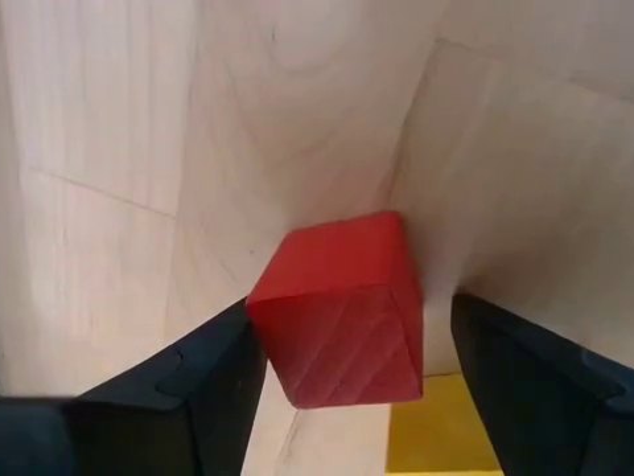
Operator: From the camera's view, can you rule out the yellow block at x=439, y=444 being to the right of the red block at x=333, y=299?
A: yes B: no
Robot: B
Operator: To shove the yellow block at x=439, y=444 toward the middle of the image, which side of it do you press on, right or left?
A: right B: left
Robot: A
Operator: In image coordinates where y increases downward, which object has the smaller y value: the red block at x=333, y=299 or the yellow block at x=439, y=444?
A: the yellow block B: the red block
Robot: B
